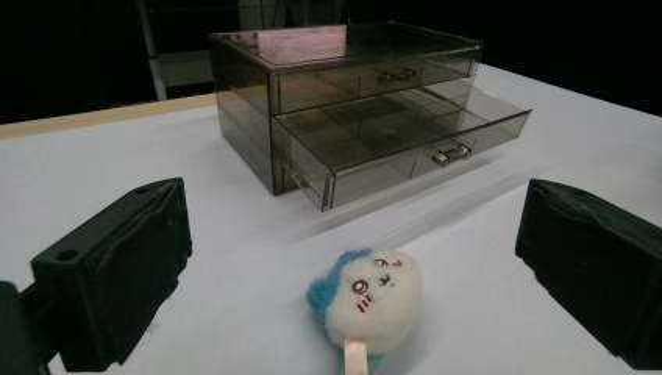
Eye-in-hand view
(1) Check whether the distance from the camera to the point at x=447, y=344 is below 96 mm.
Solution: No.
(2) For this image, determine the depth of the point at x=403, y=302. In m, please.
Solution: 0.17 m.
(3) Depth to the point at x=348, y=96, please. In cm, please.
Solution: 27 cm.
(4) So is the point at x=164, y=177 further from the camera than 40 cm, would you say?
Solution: No.
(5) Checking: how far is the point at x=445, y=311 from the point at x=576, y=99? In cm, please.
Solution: 51 cm.
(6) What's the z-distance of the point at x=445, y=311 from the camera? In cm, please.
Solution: 20 cm.
